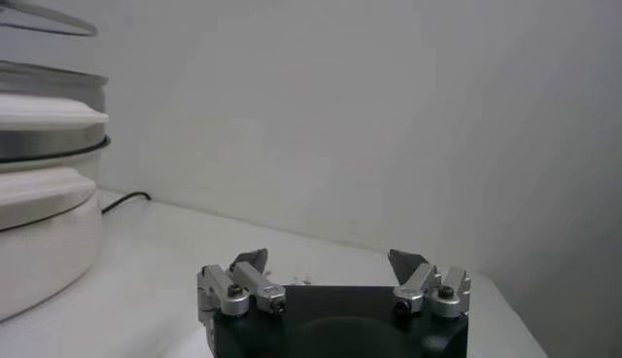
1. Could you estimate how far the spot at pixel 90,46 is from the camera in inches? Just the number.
22.9
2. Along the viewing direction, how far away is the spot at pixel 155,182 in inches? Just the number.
23.7
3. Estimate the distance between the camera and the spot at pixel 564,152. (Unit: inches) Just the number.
17.7
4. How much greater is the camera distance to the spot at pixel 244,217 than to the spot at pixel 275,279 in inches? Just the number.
6.5
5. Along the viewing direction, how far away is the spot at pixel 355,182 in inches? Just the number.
20.5
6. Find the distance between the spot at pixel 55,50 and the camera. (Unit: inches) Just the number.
23.5
